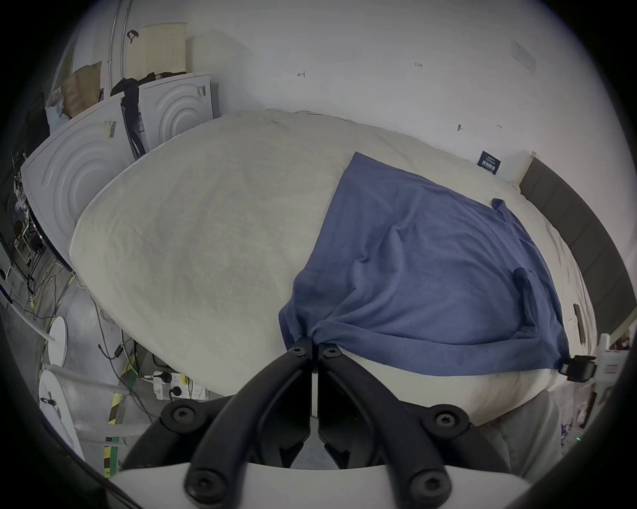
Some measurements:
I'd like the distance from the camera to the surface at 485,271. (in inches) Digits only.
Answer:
8.9
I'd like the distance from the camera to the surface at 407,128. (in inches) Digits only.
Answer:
34.1
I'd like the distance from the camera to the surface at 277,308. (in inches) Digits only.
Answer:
7.4
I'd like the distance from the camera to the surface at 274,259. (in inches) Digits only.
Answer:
8.8
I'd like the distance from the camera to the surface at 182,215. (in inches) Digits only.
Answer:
10.2
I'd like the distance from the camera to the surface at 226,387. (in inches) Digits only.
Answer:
5.2
